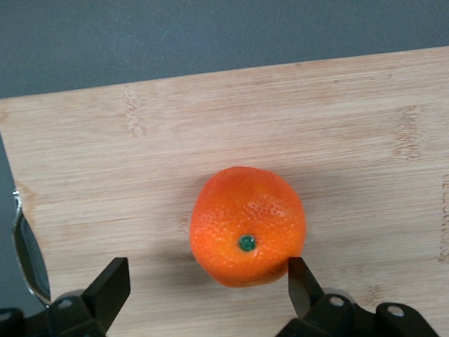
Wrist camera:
Operator: Relative to the wooden cutting board near [113, 161], which way is the orange near [248, 222] in the photo: right or left?
Robot: right
Operator: Which vertical direction in the frame gets the wooden cutting board near [113, 161] over to the orange near [248, 222]?
Robot: down
